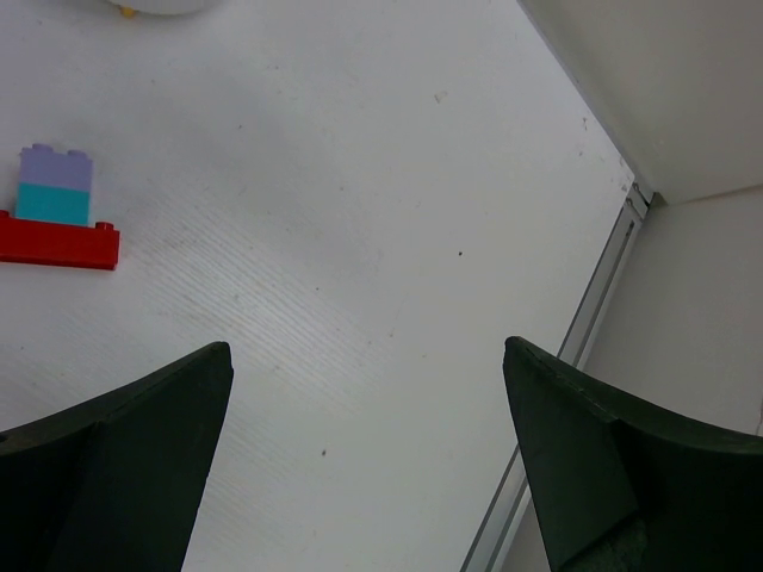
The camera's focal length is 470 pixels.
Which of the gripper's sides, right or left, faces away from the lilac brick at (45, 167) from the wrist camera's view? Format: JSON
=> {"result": "right"}
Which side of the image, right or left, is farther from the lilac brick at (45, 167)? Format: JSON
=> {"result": "right"}
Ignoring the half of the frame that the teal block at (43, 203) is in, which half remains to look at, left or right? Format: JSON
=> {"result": "right"}
